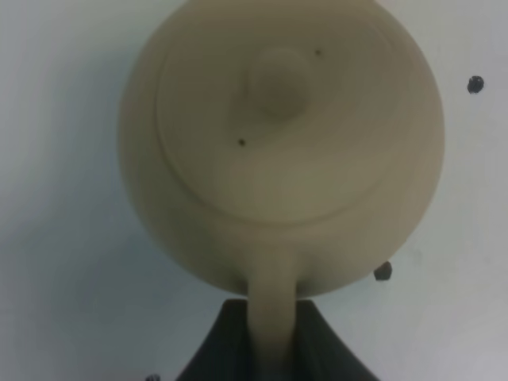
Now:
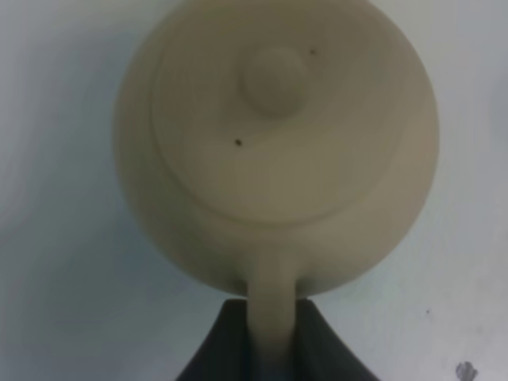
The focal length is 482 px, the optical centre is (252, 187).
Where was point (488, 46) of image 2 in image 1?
out of view
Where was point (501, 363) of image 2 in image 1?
out of view
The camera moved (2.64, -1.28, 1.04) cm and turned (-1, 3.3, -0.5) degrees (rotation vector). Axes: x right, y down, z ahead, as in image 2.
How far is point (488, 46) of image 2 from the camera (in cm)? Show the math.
Match in image 1: out of view, so can't triangulate
Depth: about 19.9 cm
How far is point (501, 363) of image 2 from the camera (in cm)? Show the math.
Match in image 1: out of view, so can't triangulate
Depth: about 18.8 cm
